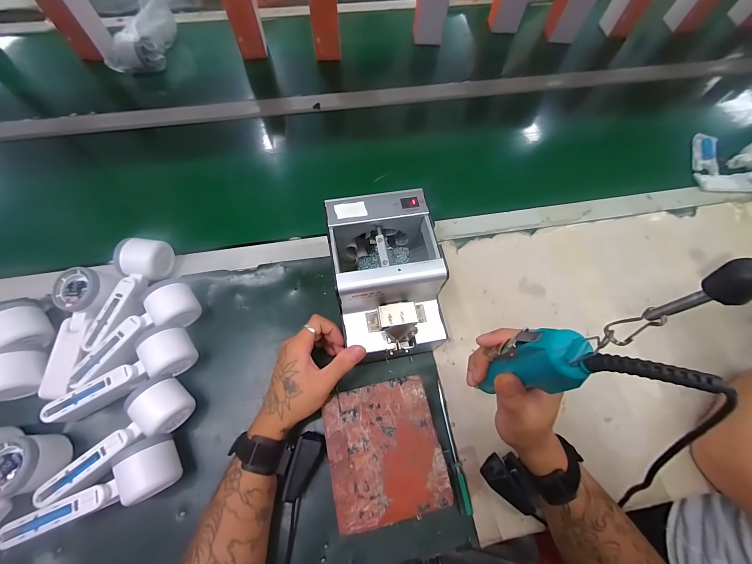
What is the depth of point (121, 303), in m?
0.418
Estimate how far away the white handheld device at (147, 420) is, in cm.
37.9
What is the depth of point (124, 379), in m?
0.387
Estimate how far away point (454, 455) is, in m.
0.401
